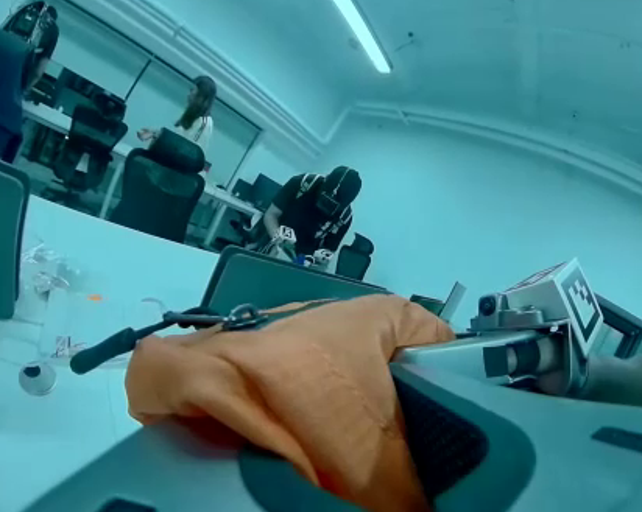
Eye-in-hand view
Is the point at 279,112 less than 7 metres out from the lens?
A: Yes
B: No
A
Is the distance from the camera to the point at 312,94 smaller than the distance from the camera to the point at 324,282?
A: No
B: Yes
A
Which one is less deep in the scene, the point at 502,49 or the point at 477,140?
A: the point at 502,49
B: the point at 477,140
A
I'd like the distance from the camera to the point at 208,245.
A: 2.97 metres
B: 1.38 metres
C: 2.02 metres
A
Give me the range from the camera to the point at 340,70.
A: 5.10 metres
B: 2.79 metres
C: 9.34 metres
D: 17.10 metres
B
